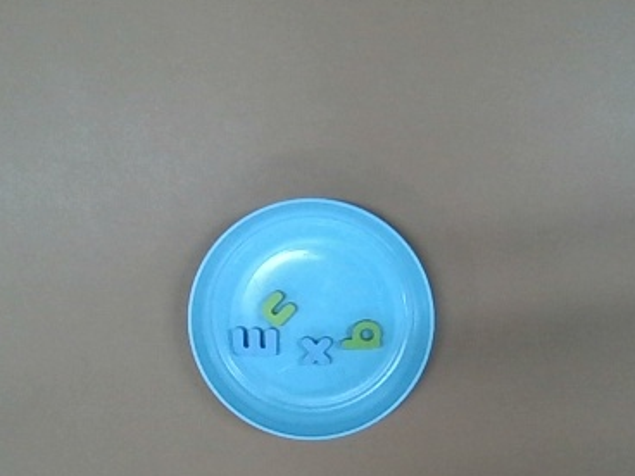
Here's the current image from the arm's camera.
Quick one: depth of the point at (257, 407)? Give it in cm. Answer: Estimated at 55.8 centimeters.
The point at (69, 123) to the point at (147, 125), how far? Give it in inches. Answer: Straight line: 2.4 inches.
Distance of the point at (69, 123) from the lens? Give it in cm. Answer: Approximately 55.8 centimeters.
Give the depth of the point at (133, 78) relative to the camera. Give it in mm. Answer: Depth: 555 millimeters.
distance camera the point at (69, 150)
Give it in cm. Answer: Depth: 55.9 centimeters.
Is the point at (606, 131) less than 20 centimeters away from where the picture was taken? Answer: No
